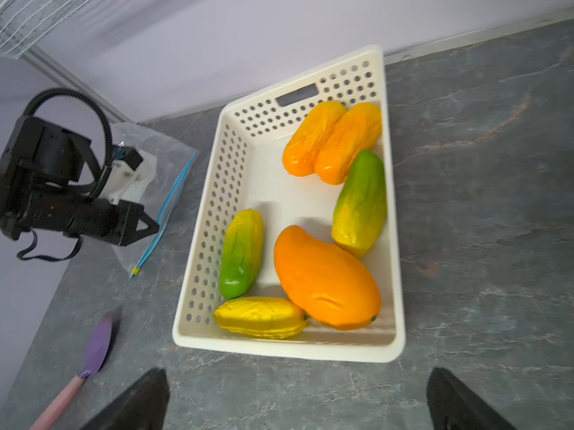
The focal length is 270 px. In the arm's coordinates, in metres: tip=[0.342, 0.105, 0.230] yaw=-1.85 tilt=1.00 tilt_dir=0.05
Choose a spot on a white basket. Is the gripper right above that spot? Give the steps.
White basket: pixel (283, 353)
Going straight down, the gripper lands at: (391, 381)
Error right in the picture ≈ -0.081 m
Error up in the picture ≈ 0.021 m
Picture right, in the arm's axes = (cos(yaw), sin(yaw)) = (cos(-1.85), sin(-1.85)) = (-0.276, -0.961)
Picture up, in the arm's axes = (-sin(yaw), cos(yaw)) = (0.961, -0.276)
Move = error right · picture right + error up · picture up = -0.081 · (-0.276, -0.961) + 0.021 · (0.961, -0.276) = (0.043, 0.072) m
Target = tip + move = (0.342, 0.105) + (0.043, 0.072) = (0.385, 0.177) m
Distance to move = √(0.043² + 0.072²) = 0.084 m
Lined up (within 0.02 m)? 0.084 ≥ 0.02, so no
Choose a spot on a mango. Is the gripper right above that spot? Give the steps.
Mango: pixel (325, 278)
Going straight down, the gripper lands at: (391, 381)
Error right in the picture ≈ -0.042 m
Error up in the picture ≈ 0.085 m
Picture right, in the arm's axes = (cos(yaw), sin(yaw)) = (cos(-1.85), sin(-1.85)) = (-0.276, -0.961)
Picture up, in the arm's axes = (-sin(yaw), cos(yaw)) = (0.961, -0.276)
Move = error right · picture right + error up · picture up = -0.042 · (-0.276, -0.961) + 0.085 · (0.961, -0.276) = (0.093, 0.017) m
Target = tip + move = (0.342, 0.105) + (0.093, 0.017) = (0.435, 0.122) m
Distance to move = √(0.093² + 0.017²) = 0.095 m
Lined up (within 0.02 m)? 0.095 ≥ 0.02, so no
